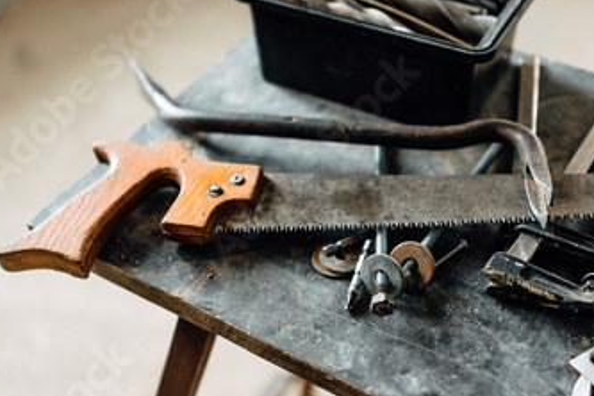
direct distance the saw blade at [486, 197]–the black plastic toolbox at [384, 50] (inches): 7
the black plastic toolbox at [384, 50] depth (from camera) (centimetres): 100
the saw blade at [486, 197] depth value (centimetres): 91
